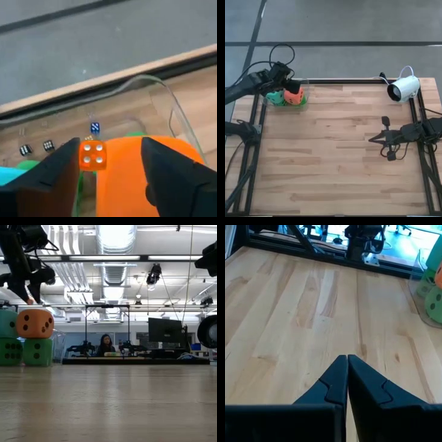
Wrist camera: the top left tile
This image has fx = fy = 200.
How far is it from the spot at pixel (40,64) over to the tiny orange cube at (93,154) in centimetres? Approximately 135.2 cm.
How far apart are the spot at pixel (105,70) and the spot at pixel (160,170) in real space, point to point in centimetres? Approximately 127.7 cm.
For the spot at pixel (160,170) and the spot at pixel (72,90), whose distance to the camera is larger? The spot at pixel (72,90).
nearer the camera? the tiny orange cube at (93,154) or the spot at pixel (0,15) The tiny orange cube at (93,154).
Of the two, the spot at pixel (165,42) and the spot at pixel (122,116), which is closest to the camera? The spot at pixel (122,116).
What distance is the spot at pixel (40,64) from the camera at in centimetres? Approximately 132.5 cm.
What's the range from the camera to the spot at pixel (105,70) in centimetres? Approximately 132.9 cm.
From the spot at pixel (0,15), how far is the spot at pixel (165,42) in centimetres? Approximately 129.0 cm.
